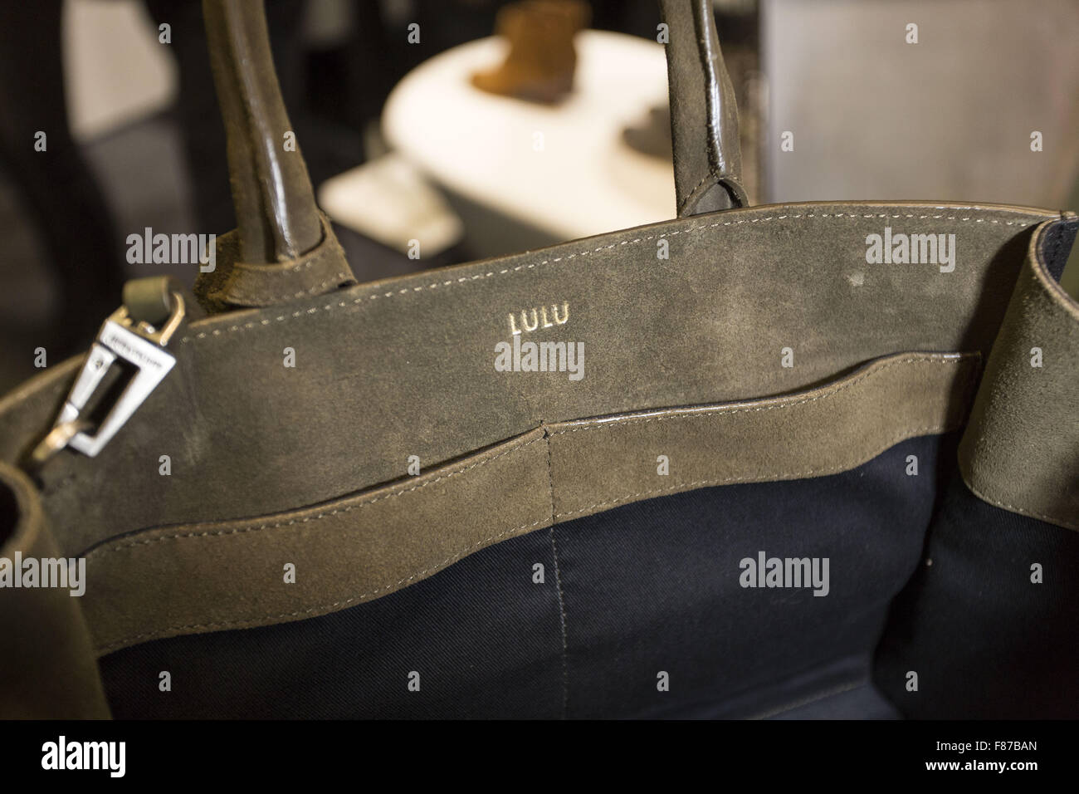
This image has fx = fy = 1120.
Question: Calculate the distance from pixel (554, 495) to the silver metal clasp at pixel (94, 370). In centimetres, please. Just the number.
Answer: 14.9

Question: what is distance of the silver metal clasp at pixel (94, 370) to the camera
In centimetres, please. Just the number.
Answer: 30.2

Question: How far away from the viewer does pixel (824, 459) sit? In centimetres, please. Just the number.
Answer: 39.1

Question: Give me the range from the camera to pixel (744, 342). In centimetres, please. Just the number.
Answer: 36.9

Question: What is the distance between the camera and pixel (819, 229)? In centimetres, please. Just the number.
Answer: 35.7

